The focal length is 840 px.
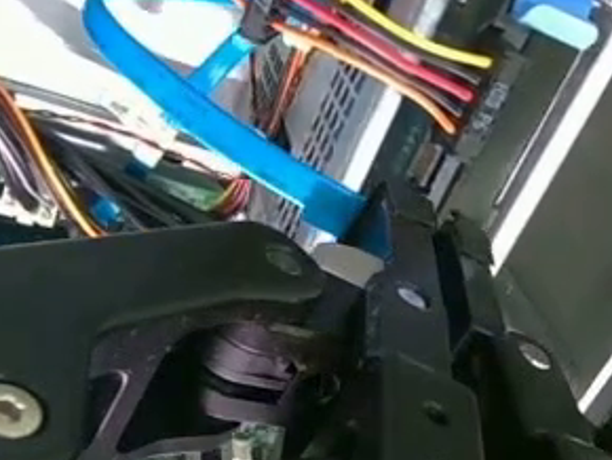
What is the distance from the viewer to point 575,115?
0.182 meters

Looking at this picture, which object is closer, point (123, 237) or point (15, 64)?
point (123, 237)

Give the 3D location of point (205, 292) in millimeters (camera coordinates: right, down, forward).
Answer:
(-11, 7, 98)

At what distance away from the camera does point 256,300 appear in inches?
4.04

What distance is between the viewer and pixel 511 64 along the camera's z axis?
164mm

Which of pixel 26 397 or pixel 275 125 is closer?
pixel 26 397

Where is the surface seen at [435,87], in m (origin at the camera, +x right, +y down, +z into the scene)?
(0.027, -0.029, 0.171)

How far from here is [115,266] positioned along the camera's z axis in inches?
3.69

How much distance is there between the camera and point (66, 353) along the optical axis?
79mm

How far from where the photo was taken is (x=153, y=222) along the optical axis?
0.271 metres

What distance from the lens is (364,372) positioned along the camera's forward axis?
97mm

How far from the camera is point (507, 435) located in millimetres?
108

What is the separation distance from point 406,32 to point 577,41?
3.4cm

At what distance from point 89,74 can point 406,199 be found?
20.0cm

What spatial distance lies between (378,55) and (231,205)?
11.8 centimetres

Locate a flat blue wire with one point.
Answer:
(165, 77)

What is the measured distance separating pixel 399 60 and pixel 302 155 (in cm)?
6.8

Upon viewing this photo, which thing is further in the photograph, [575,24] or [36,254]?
[575,24]
